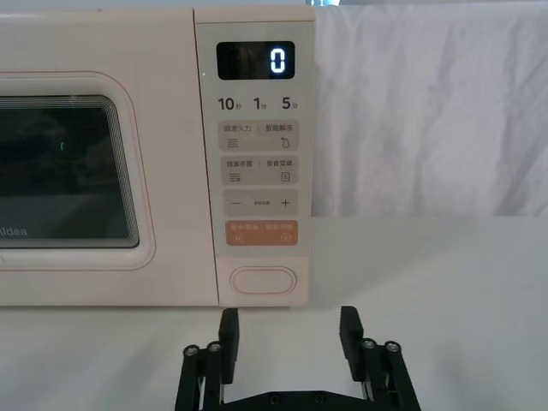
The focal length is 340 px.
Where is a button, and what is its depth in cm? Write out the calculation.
Position in the image: (263, 281)
Edges: (229, 280), (295, 280)
Apparent span = 295 − 229 = 66 px
Physical span ≈ 5.7 cm
Depth = focal length × physical span ÷ apparent span = 340 × 5.7 ÷ 66 = 29.4 cm
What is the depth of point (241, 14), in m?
0.21
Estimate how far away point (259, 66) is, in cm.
22.6
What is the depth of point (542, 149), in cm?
53.7
